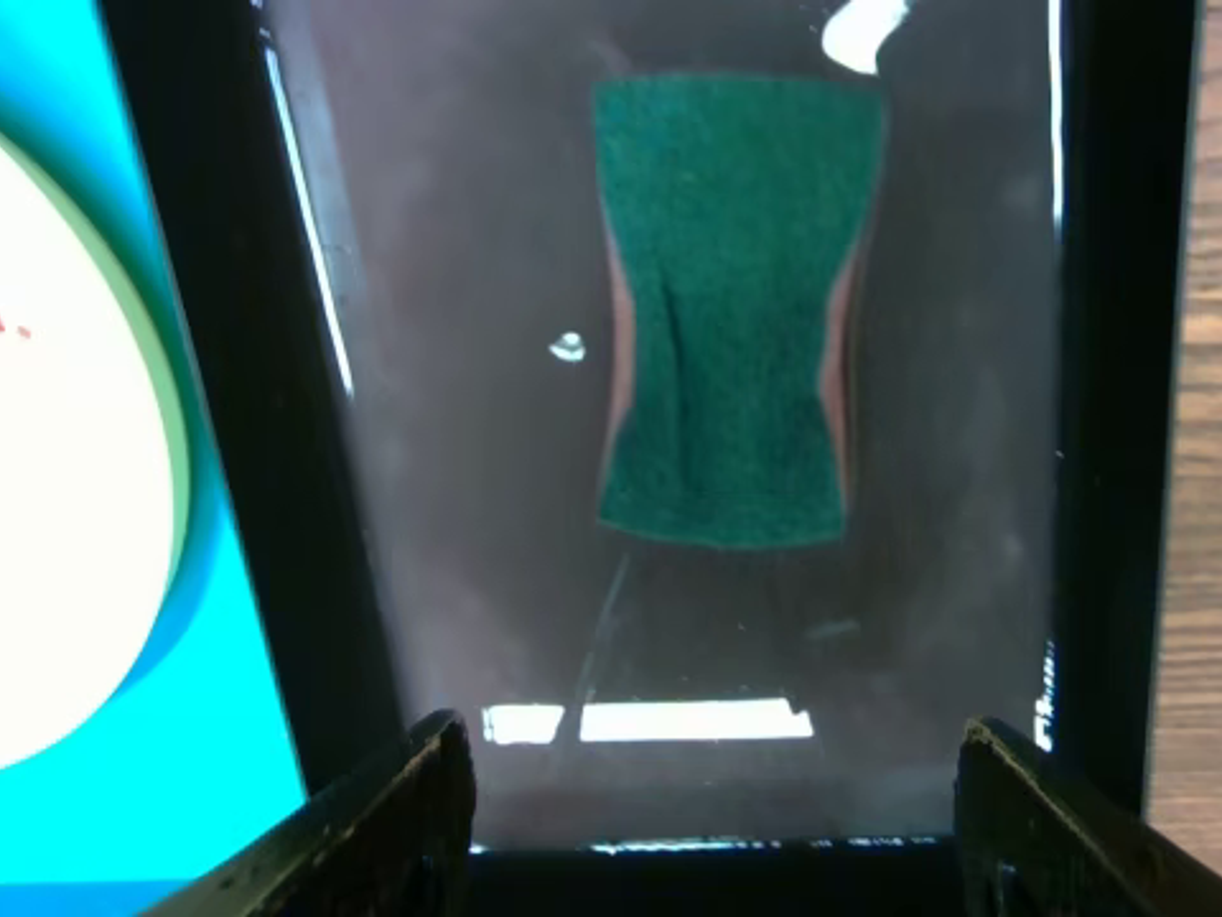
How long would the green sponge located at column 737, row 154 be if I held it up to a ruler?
9.2 cm

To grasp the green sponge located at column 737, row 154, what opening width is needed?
4.8 cm

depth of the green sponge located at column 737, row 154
15.6 cm

